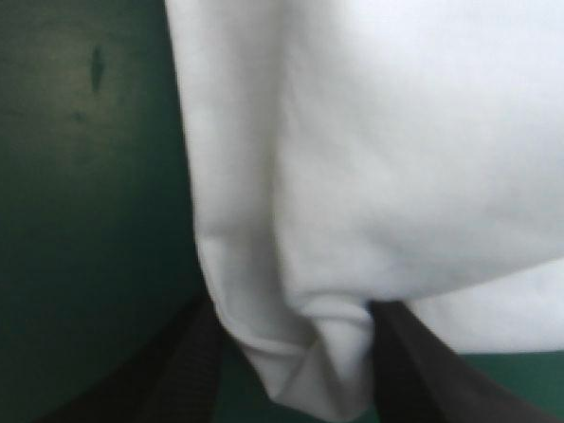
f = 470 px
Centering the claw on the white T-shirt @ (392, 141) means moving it 18 millimetres right and 51 millimetres up.
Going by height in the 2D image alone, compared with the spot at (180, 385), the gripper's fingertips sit higher.
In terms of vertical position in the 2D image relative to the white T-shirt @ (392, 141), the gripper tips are further down.
